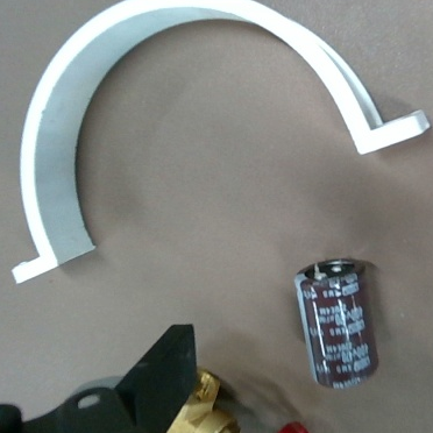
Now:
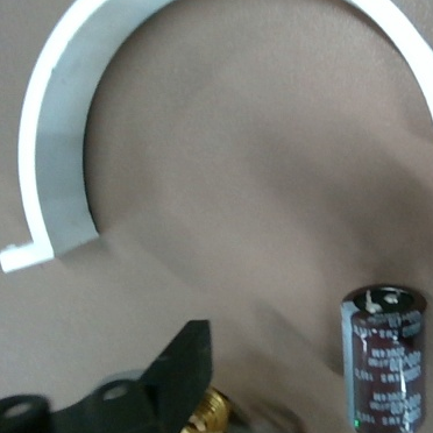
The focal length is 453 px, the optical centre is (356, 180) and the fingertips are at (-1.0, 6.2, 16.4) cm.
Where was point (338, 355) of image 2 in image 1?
[299, 323]
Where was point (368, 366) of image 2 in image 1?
[318, 323]
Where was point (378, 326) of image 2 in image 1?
[321, 288]
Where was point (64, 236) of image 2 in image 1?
[66, 250]
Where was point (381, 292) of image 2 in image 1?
[329, 265]
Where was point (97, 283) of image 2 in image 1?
[97, 288]
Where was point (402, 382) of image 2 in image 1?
[347, 334]
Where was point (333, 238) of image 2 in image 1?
[287, 225]
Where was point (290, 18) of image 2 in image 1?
[229, 48]
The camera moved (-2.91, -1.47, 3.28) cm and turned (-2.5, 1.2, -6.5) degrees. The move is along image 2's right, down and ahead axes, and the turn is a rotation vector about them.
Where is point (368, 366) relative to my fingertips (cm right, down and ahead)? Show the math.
In image 1: (318, 323)
Lens distortion: small
Corrected for the turn = (318, 323) rotated by (2.5, -1.2, 6.5) degrees = (294, 296)
Parallax in x = 294 − 368 = -74 px
Pixels from centre = 294 − 356 = -62 px
Depth = (focal length × move right − pixels from centre × move ahead) ÷ parallax = (453 × (-2.91) − (-62) × 3.28) ÷ (-74) = (-1318.23 − (-203.36)) ÷ (-74) = -1114.87 ÷ (-74) = 15.1 cm
Right of the camera = (x − centre x) × depth ÷ focal length = (368 − 356) × 15.1 ÷ 453 = 0.4 cm
Down from the camera = (y − centre y) × depth ÷ focal length = (366 − 180) × 15.1 ÷ 453 = 6.2 cm
From the fingertips = (right, down, depth) − fingertips = (0.4, 6.2, 15.1) − (-1.0, 6.2, 16.4) = (1.4, 0.0, -1.3) cm
Between the fingers? yes
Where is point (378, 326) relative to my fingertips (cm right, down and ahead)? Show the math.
In image 1: (321, 288)
Lens distortion: small
Corrected for the turn = (321, 288) rotated by (2.5, -1.2, 6.5) degrees = (301, 262)
Parallax in x = 301 − 378 = -77 px
Pixels from centre = 301 − 356 = -55 px
Depth = (focal length × move right − pixels from centre × move ahead) ÷ parallax = (453 × (-2.91) − (-55) × 3.28) ÷ (-77) = (-1318.23 − (-180.4)) ÷ (-77) = -1137.83 ÷ (-77) = 14.8 cm
Right of the camera = (x − centre x) × depth ÷ focal length = (378 − 356) × 14.8 ÷ 453 = 0.7 cm
Down from the camera = (y − centre y) × depth ÷ focal length = (326 − 180) × 14.8 ÷ 453 = 4.8 cm
From the fingertips = (right, down, depth) − fingertips = (0.7, 4.8, 14.8) − (-1.0, 6.2, 16.4) = (1.7, -1.4, -1.6) cm
Between the fingers? maybe
